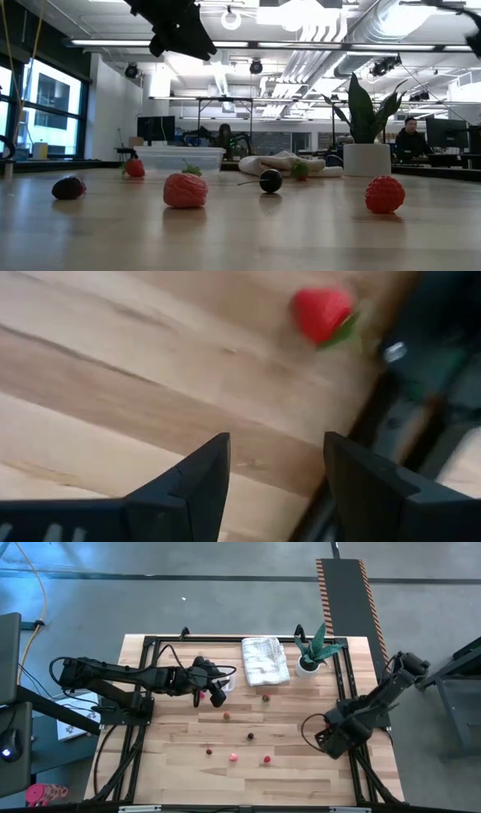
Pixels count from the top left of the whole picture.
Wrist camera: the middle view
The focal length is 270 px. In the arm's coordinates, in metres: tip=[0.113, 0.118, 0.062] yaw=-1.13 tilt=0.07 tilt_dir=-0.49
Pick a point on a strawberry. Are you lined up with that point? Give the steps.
Strawberry: pixel (323, 313)
Going straight down, the gripper lands at: (265, 387)
Gap right in the image ≈ 0.030 m
Gap up in the image ≈ 0.050 m
Image right, in the arm's axes = (cos(yaw), sin(yaw)) = (cos(-1.13), sin(-1.13)) = (0.427, -0.904)
Image up, in the arm's axes = (-sin(yaw), cos(yaw)) = (0.904, 0.427)
Move = gap right × image right + gap up × image up = 0.030 × (0.427, -0.904) + 0.050 × (0.904, 0.427) = (0.058, -0.006) m
Goal = tip + move = (0.113, 0.118) + (0.058, -0.006) = (0.171, 0.112) m
Length of the move = √(0.058² + (-0.006)²) = 0.058 m
Lined up (within 0.02 m)? 0.058 ≥ 0.02, so no
